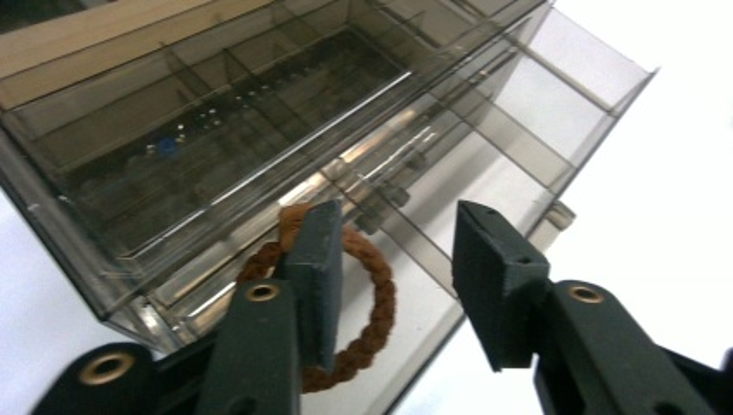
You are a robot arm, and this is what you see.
Of point [621, 220] and point [650, 25], the one nearer the lens is point [621, 220].
Looking through the camera, point [628, 121] is about 12.3 inches away.
Looking through the camera, point [635, 279] is about 9.5 inches away.
A string stretched from point [621, 220] to point [417, 315] would measure 6.6 inches.
Between point [313, 151] and point [628, 121], the distance is 12.3 inches.
In the depth comparison of point [313, 151] and point [417, 315], the closer one is point [313, 151].
The z-distance from the camera to point [666, 189] is 11.1 inches.
